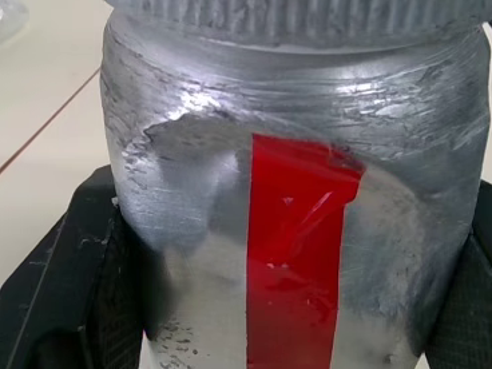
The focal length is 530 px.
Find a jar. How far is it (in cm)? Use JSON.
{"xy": [297, 249], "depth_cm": 6.0}
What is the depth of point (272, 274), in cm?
6.2
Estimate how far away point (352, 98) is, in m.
0.055
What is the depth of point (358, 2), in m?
0.051
